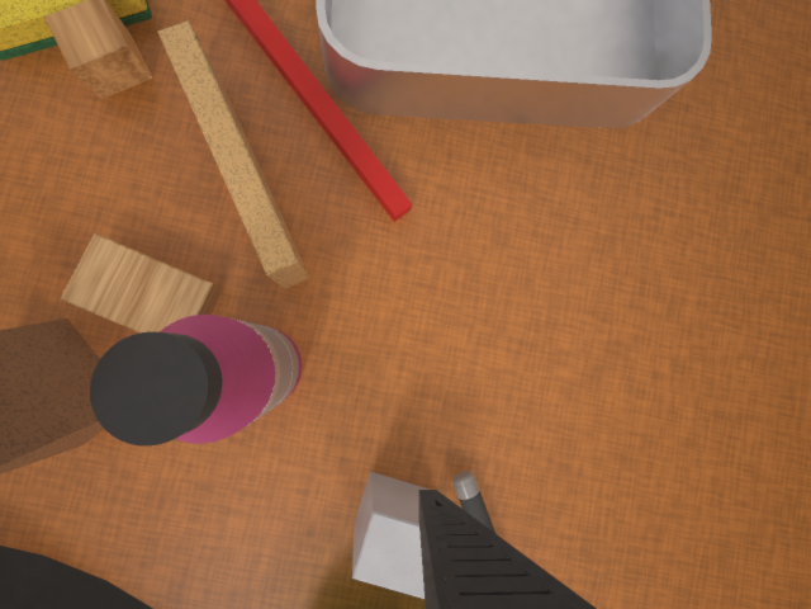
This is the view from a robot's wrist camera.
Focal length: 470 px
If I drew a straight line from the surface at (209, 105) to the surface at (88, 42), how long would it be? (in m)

0.08

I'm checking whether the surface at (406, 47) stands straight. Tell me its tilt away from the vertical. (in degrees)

90

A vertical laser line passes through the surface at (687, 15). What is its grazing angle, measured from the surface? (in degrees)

0

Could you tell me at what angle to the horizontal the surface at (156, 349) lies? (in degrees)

0

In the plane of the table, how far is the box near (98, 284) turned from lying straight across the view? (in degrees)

23

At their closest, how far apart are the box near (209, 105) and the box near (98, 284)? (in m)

0.03

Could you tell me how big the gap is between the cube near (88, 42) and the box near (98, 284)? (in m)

0.08

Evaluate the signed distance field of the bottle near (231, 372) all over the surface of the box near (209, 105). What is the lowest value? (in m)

0.02

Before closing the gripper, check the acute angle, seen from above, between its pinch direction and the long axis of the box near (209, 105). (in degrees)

65

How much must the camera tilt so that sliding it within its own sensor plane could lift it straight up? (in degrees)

82

